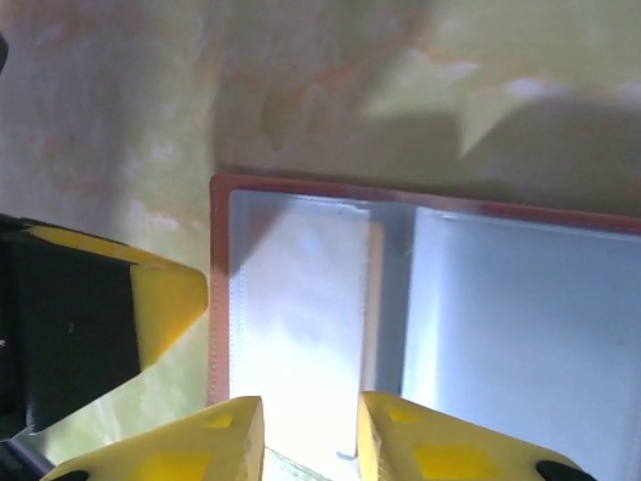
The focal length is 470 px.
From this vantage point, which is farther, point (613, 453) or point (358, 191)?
point (358, 191)

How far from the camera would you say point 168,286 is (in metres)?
0.16

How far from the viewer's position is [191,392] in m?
0.22

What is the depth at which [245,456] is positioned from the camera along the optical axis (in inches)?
2.81

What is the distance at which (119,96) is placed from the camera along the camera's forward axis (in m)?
0.21

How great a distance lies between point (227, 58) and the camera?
6.81 inches

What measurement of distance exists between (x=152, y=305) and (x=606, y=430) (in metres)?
0.13

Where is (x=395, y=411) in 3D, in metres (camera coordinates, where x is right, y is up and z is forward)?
(0.013, -0.029, 0.082)

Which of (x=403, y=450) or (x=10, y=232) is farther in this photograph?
(x=10, y=232)

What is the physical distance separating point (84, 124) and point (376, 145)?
16.1 cm

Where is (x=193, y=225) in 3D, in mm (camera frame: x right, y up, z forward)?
(-54, 6, 197)

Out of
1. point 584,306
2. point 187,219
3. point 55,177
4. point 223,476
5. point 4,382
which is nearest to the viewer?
point 223,476

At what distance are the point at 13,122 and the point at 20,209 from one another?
0.05m

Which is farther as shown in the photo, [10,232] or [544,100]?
[10,232]

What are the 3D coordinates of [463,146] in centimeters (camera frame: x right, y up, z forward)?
(4.0, 2.6, 13.3)

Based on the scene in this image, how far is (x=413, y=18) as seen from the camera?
0.440ft

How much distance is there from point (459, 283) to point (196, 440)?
81 millimetres

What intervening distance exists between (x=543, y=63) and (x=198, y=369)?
0.581ft

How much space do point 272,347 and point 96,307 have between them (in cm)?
6.1

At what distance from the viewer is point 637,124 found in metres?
0.11

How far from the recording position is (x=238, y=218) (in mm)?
172

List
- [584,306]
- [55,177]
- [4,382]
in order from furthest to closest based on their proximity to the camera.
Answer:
[55,177]
[4,382]
[584,306]

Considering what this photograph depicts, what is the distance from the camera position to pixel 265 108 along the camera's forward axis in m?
0.17
